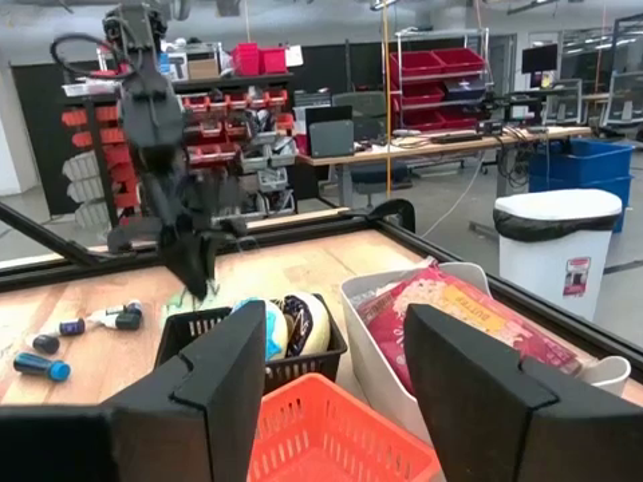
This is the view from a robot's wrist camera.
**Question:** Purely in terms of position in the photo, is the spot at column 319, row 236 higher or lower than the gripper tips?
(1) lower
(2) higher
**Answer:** 2

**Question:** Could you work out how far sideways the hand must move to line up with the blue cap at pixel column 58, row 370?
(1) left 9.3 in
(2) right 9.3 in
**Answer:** 1

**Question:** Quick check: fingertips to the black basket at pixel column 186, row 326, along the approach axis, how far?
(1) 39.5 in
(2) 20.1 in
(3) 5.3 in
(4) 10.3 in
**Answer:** 4

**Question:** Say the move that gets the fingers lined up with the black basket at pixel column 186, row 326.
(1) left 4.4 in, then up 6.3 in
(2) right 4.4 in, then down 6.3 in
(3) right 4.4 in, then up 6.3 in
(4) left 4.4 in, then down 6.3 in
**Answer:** 4

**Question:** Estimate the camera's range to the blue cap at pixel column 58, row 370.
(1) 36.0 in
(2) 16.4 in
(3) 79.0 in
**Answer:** 2

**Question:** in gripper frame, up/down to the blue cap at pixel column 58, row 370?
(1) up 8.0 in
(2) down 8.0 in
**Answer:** 2

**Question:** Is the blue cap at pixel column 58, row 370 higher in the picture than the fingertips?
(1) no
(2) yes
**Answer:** 1

